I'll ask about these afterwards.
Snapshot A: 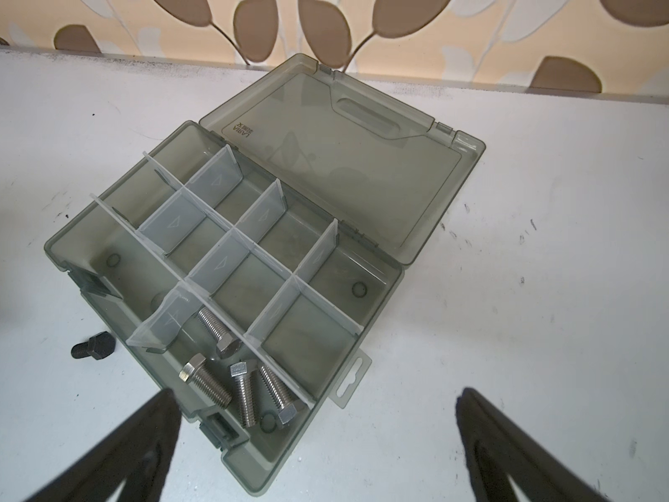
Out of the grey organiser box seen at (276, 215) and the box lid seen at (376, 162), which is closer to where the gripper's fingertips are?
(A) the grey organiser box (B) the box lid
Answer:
A
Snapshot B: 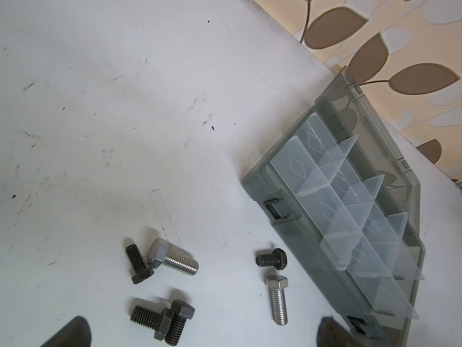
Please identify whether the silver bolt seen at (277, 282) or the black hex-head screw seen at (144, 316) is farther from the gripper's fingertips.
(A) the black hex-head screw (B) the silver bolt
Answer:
B
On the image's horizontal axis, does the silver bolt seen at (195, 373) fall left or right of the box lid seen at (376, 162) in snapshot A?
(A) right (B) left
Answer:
B
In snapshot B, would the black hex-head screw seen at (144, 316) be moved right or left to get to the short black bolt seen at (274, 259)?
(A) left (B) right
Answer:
B
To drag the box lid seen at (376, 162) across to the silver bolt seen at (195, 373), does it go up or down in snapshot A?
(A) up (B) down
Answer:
B
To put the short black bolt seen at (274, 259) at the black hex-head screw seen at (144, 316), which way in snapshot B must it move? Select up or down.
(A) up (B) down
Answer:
B
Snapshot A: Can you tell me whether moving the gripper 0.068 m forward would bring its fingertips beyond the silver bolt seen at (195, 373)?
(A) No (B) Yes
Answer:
A
